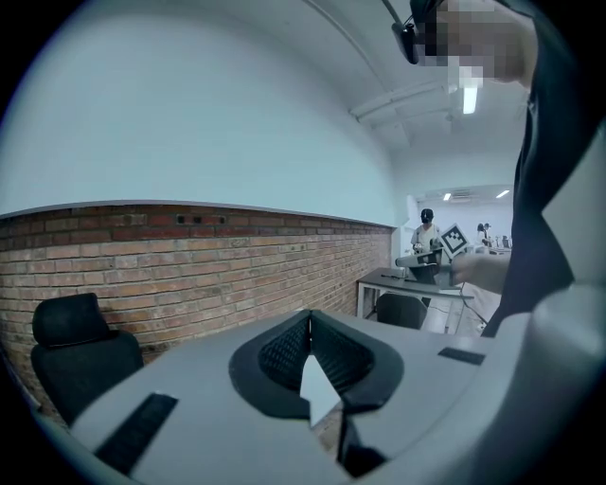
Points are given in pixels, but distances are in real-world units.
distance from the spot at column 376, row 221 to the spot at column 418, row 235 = 77.2 centimetres
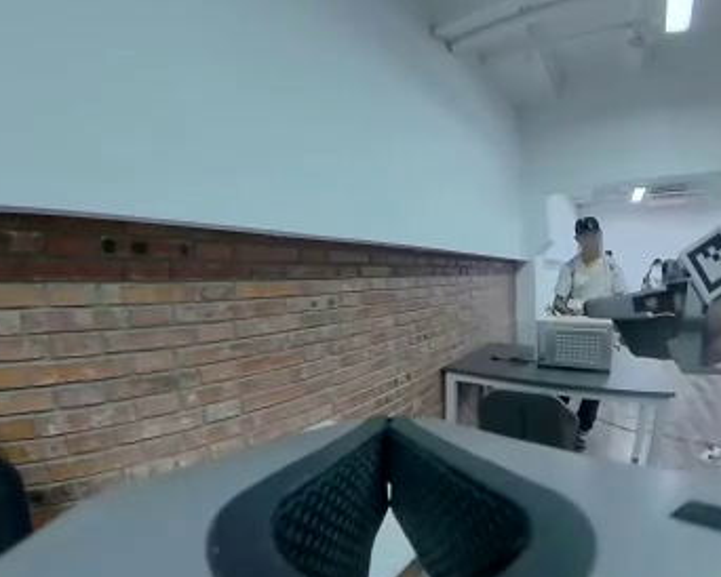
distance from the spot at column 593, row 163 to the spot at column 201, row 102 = 327.8 centimetres
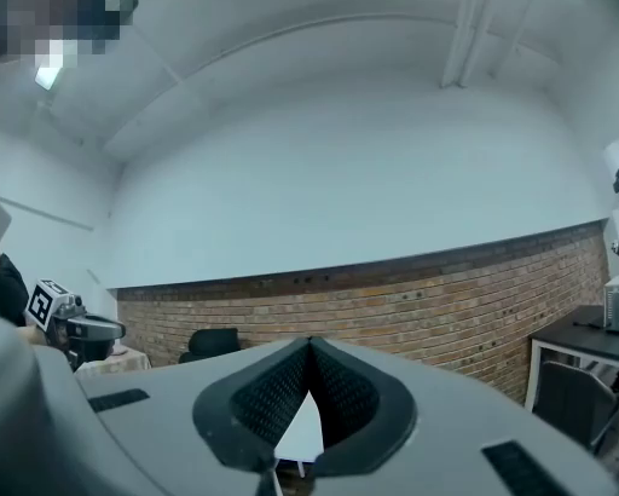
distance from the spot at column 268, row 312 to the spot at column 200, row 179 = 120.3 centimetres
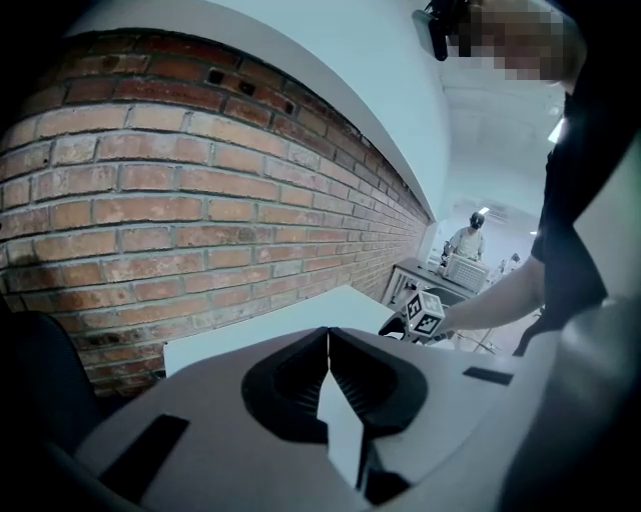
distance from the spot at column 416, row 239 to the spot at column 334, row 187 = 199.6 centimetres
